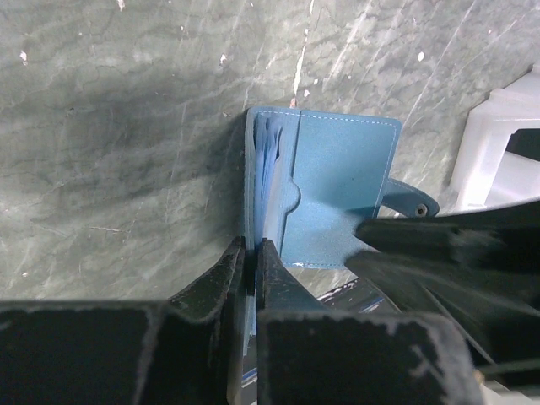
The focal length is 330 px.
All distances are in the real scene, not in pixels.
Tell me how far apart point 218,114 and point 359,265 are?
104mm

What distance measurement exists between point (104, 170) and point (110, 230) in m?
0.032

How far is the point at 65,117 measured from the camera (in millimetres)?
126

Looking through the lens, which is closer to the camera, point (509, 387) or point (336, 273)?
point (509, 387)

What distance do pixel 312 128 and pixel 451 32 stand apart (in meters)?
0.163

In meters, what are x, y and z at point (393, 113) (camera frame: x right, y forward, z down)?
(0.096, 0.255, -0.071)

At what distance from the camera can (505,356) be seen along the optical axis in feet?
0.482

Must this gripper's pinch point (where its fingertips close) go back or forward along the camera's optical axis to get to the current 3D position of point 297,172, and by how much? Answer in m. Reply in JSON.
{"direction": "forward", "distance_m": 0.040}

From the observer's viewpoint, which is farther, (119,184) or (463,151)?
(463,151)

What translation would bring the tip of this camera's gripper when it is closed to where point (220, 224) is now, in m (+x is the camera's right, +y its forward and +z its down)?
(-0.031, 0.052, -0.007)

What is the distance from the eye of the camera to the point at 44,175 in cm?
13.1

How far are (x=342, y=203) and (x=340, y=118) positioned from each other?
5.1cm

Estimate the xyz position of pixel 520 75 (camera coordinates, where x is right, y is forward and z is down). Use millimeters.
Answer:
(282, 368, -145)

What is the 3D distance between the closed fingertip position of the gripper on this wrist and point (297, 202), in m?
0.055

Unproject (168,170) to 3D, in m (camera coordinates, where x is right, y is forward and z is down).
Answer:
(-0.050, 0.163, -0.017)

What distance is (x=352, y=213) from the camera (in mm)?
201

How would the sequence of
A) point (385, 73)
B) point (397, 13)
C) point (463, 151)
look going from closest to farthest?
point (397, 13) < point (385, 73) < point (463, 151)

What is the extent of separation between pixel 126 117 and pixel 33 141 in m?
0.035

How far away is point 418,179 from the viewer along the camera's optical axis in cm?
33.7

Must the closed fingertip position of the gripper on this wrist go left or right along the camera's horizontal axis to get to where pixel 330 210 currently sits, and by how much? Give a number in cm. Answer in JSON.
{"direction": "right", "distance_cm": 3.6}

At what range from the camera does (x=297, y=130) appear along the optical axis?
0.591 ft

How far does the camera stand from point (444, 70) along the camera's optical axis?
0.883ft

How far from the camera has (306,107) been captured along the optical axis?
0.650 ft

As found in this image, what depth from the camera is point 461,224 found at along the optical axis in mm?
163

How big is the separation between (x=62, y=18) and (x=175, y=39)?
4.1 centimetres

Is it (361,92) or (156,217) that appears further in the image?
(361,92)

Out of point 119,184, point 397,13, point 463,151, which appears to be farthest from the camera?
point 463,151
